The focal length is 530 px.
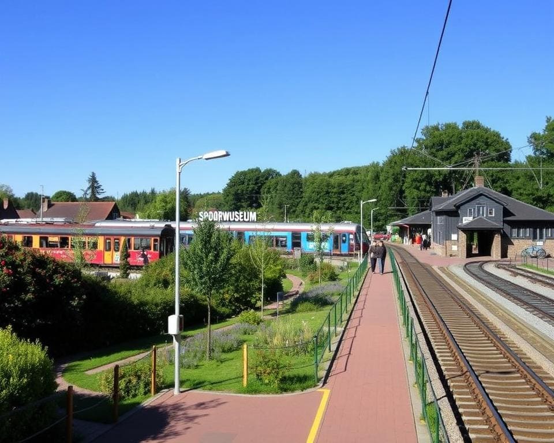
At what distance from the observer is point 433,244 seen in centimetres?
5816

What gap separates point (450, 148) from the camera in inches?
3012

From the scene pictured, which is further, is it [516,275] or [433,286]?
[516,275]

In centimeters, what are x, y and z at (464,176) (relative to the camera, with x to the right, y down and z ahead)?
(2691, -649, 7594)

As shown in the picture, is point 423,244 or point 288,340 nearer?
point 288,340

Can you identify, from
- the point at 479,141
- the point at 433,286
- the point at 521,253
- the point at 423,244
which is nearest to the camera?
the point at 433,286

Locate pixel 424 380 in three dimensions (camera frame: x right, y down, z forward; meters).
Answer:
(2.61, 2.83, 9.40)

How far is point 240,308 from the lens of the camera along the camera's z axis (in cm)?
2723

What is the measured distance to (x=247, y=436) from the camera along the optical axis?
8633mm

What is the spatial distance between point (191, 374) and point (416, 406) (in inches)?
244

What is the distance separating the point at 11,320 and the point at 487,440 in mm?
12751

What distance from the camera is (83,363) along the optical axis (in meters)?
15.9

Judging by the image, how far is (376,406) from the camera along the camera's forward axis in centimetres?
965

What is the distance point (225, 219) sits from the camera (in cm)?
5794

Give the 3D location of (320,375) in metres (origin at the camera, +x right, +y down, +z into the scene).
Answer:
(0.98, 3.47, 11.93)

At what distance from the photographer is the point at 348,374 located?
11.9 metres

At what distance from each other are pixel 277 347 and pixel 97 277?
10.9m

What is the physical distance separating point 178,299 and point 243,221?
131 ft

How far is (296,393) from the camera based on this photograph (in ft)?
35.6

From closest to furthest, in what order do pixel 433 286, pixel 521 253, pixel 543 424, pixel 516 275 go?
pixel 543 424
pixel 433 286
pixel 516 275
pixel 521 253

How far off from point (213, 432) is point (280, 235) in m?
39.4

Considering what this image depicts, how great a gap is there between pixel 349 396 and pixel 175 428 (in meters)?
3.40

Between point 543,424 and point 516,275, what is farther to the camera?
point 516,275
